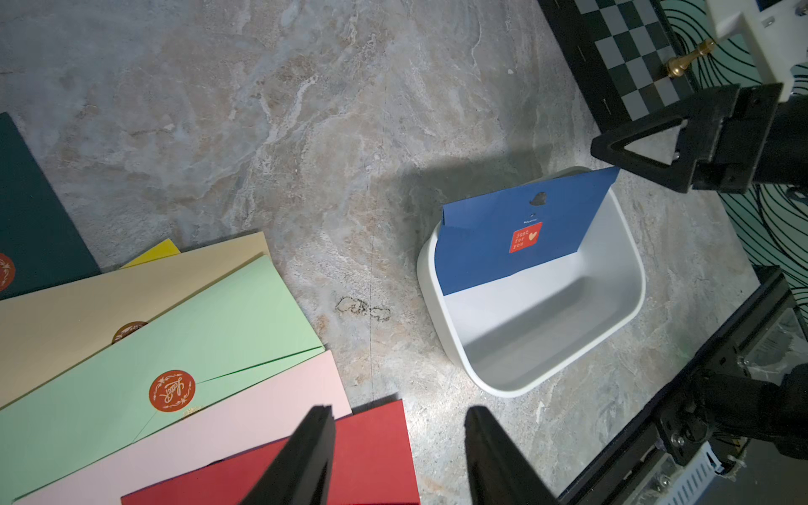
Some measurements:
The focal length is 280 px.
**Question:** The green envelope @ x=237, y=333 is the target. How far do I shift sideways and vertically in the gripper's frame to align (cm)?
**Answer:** To line the gripper up with the green envelope @ x=237, y=333 in its own frame, it should move 14.0 cm to the left and 7.9 cm down.

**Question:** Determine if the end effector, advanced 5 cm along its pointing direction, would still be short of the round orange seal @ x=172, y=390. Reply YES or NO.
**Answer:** YES

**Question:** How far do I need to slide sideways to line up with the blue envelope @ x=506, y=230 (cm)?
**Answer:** It comes to 10.5 cm to the right.

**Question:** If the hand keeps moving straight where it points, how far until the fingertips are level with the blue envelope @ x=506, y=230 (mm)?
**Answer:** Approx. 194 mm.

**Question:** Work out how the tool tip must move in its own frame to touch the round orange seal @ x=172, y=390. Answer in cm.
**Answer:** You'd move 18.4 cm to the left, 10.6 cm down and 9.7 cm forward.

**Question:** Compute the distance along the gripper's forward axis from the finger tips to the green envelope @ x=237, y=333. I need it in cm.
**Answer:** Something like 12.9 cm.

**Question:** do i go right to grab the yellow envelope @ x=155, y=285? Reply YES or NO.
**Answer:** NO

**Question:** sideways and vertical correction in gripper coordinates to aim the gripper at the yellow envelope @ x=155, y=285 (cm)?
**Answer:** In the gripper frame, pointing the fingers straight at the yellow envelope @ x=155, y=285 calls for a shift of 20.3 cm to the left and 3.8 cm down.

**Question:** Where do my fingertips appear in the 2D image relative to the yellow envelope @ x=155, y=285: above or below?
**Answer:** In the 2D image, the fingertips are below the yellow envelope @ x=155, y=285.

